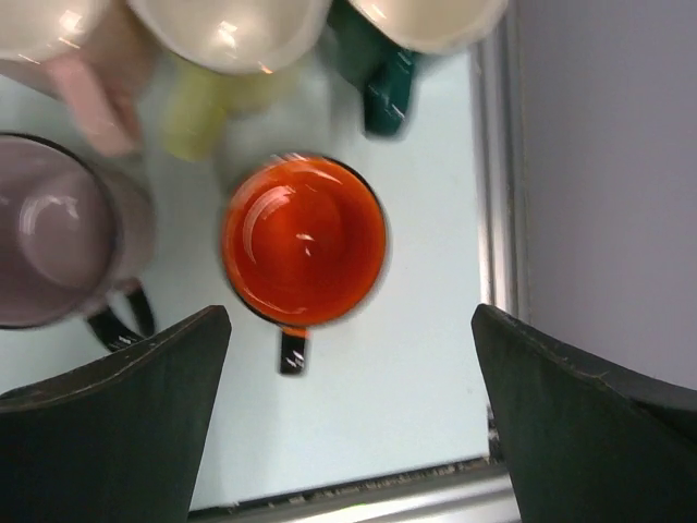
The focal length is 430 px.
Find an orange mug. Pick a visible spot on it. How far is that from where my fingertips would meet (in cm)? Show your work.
Where the fingertips would meet: pixel (349, 312), depth: about 14.9 cm
Orange mug: pixel (303, 223), depth: about 25.1 cm
Ahead = object depth - fingertip depth = 25.1 - 14.9 = 10.2 cm
Right of the fingertips: about -2.8 cm
Down from the fingertips: about -4.0 cm
Straight-line distance = sqrt(ahead^2 + right^2 + down^2) = sqrt(10.2^2 + (-2.8)^2 + (-4.0)^2) = 11.3 cm
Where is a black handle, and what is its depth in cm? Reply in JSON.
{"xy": [107, 327], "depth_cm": 23.9}
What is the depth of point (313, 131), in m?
0.295
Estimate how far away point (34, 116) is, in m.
0.262
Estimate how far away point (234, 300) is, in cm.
29.5
